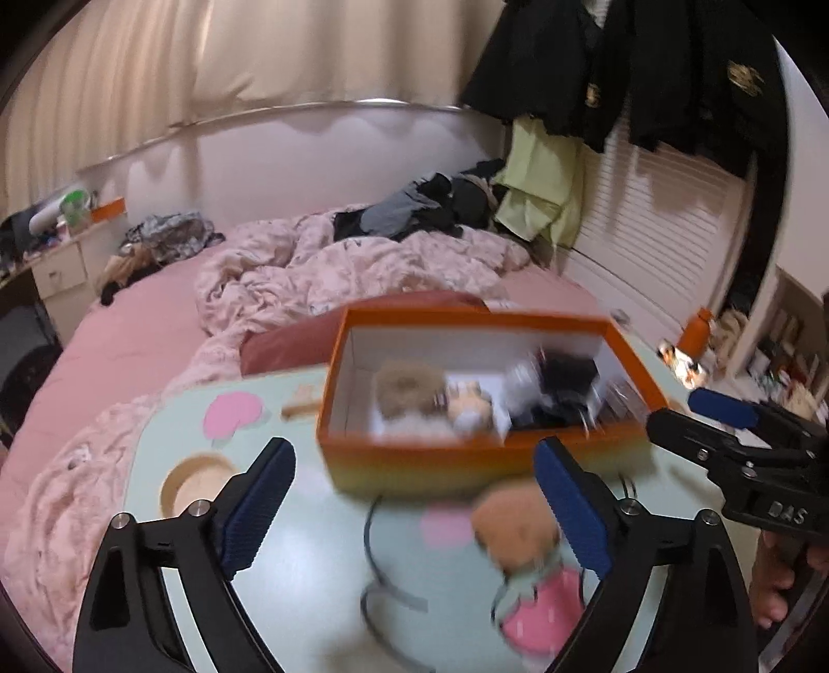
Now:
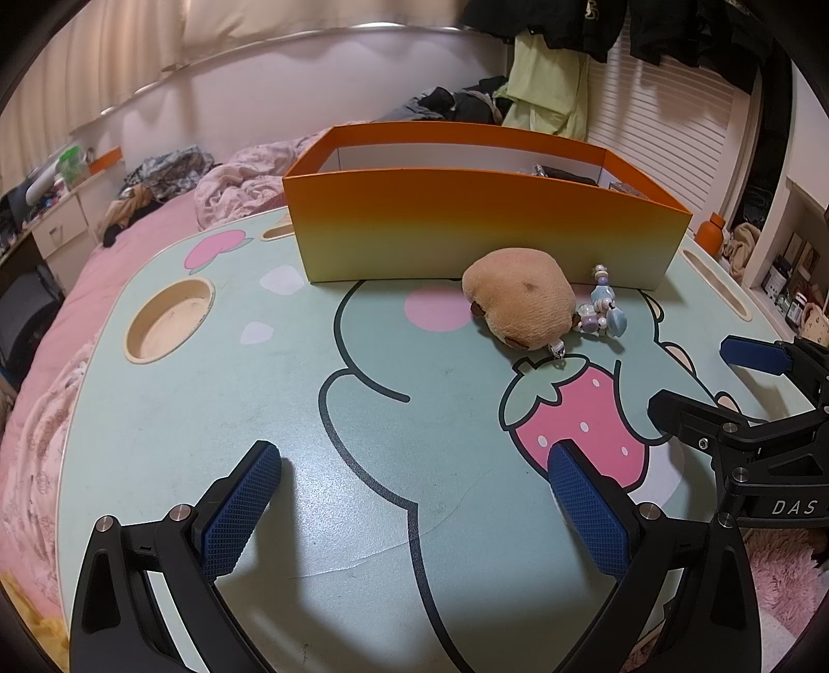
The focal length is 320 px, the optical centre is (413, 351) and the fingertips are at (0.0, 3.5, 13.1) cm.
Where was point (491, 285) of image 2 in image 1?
[493, 528]
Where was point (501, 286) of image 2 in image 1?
[500, 529]
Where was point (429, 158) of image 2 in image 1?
[437, 344]
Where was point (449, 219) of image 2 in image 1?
[460, 471]
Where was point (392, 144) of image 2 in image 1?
[403, 330]
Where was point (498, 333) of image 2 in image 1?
[494, 558]
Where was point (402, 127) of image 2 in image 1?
[413, 313]
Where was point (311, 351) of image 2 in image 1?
[347, 563]
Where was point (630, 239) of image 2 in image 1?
[612, 454]
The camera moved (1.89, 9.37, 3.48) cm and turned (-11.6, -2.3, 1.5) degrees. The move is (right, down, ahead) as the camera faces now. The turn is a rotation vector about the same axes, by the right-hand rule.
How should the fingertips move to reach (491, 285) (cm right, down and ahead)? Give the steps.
Match in image 1: (493, 528)
Lens distortion: too large to triangulate
Estimated depth ≈ 13.3 cm
Right of the camera ≈ 3.4 cm
Down from the camera ≈ -2.8 cm
Offset = (right, down, depth) - fingertips = (3.4, -2.8, 13.3) - (0.0, 3.5, 13.1) = (3.4, -6.3, 0.2) cm
Would closing now pinch that exact spot? no
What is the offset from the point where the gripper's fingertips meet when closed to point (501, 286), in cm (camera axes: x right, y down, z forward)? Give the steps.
Match in image 1: (500, 529)
Lens distortion: too large to triangulate
Estimated depth ≈ 13.1 cm
Right of the camera ≈ 3.8 cm
Down from the camera ≈ -2.8 cm
Offset = (right, down, depth) - fingertips = (3.8, -2.8, 13.1) - (0.0, 3.5, 13.1) = (3.8, -6.3, 0.0) cm
Would closing now pinch that exact spot? no
